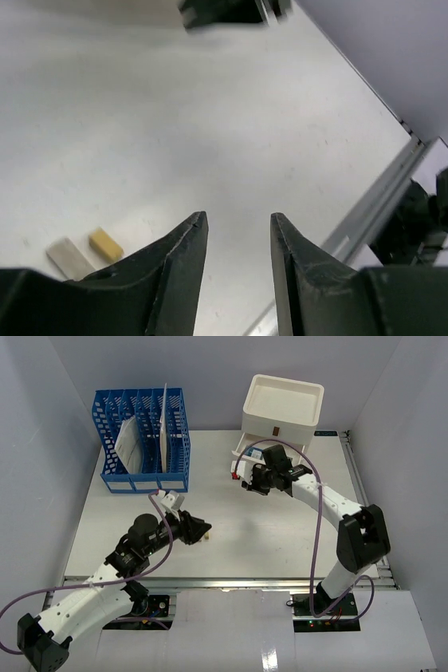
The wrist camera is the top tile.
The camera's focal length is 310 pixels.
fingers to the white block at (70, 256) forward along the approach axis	4.3 centimetres.
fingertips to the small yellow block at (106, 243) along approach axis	5.6 centimetres.
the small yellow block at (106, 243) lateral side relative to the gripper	Left.
